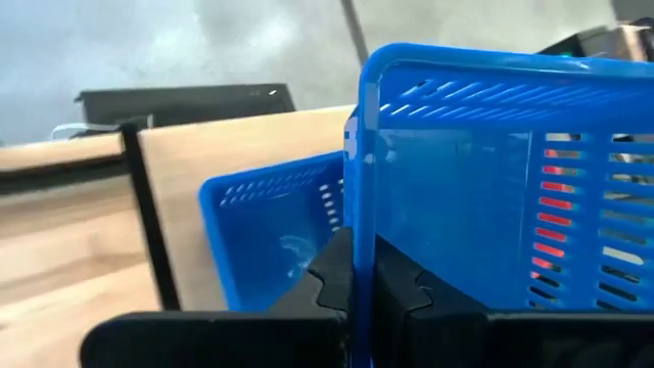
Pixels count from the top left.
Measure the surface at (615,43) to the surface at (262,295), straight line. 146.6 cm
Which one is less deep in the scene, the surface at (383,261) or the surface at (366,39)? the surface at (383,261)
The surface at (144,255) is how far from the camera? 34.4 cm
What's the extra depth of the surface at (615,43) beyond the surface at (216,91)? 33.8 cm
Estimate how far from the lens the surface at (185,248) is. 23.0 cm
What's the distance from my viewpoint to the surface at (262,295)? 24.0 cm
